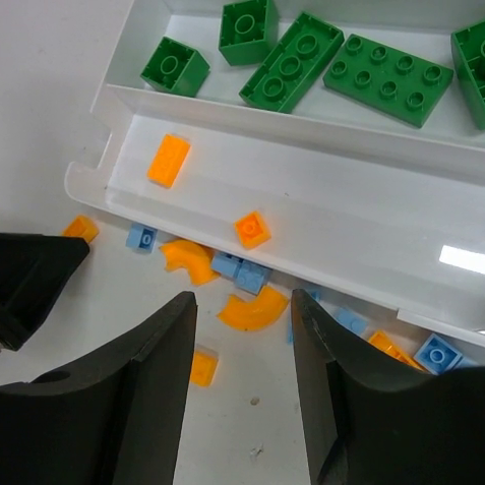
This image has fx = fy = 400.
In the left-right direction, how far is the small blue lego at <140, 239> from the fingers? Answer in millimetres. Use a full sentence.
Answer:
Measured sideways from the fingers, the position of the small blue lego at <140, 239> is 69 mm left.
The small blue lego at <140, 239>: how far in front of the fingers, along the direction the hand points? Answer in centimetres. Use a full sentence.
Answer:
The forward offset of the small blue lego at <140, 239> from the gripper's fingertips along the gripper's pointing direction is 8.9 cm.
